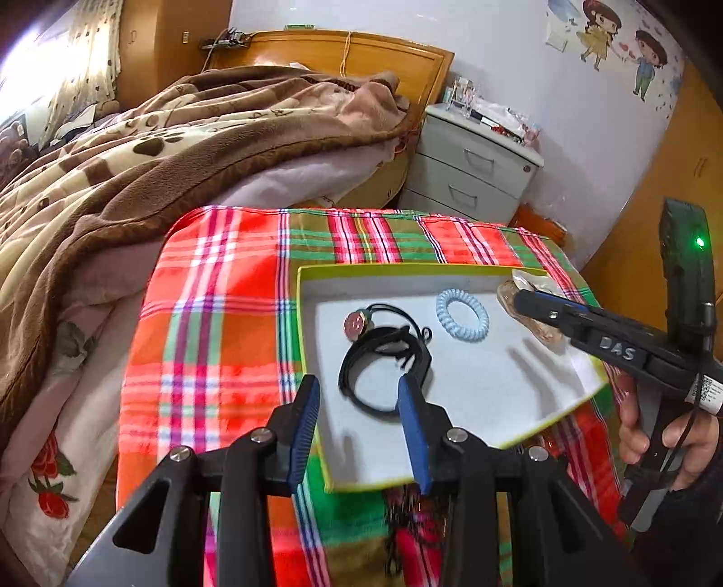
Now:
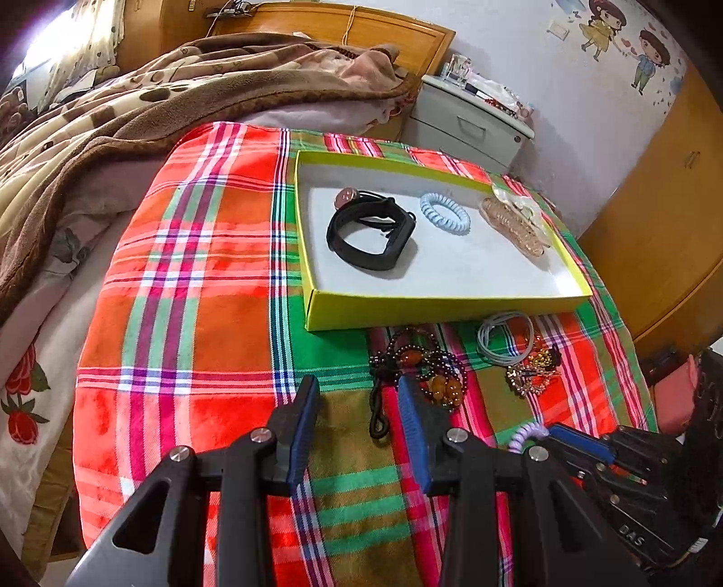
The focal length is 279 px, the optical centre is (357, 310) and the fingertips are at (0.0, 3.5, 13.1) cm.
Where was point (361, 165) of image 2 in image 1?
[370, 273]
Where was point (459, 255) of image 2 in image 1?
[478, 375]
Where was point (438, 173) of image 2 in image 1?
[454, 267]
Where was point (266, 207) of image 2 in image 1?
[271, 342]
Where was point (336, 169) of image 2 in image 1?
[343, 281]
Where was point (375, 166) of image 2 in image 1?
[385, 272]
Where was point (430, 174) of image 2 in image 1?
[446, 269]
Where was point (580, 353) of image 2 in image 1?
[590, 441]
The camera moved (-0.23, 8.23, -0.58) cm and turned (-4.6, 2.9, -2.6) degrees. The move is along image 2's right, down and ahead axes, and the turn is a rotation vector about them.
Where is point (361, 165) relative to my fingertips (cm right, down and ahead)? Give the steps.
Match in image 1: (370, 273)
Lens distortion: too large to triangulate
Depth: about 22.2 cm
Right of the camera: about 0.4 cm
Down from the camera: about -12.8 cm
Offset = (right, down, depth) - fingertips = (0.4, -12.8, 22.2) - (0.0, 3.5, 13.1) = (0.4, -16.3, 9.1) cm
Is that point where the fingertips would close? no
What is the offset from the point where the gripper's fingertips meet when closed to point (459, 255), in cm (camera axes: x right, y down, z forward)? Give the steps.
Match in image 1: (478, 375)
Lens distortion: too large to triangulate
Depth: about 22.0 cm
Right of the camera: about 8.6 cm
Down from the camera: about -4.6 cm
Offset = (right, down, depth) - fingertips = (8.6, -4.6, 22.0) - (0.0, 3.5, 13.1) = (8.6, -8.1, 8.9) cm
Is that point where the fingertips would close? no
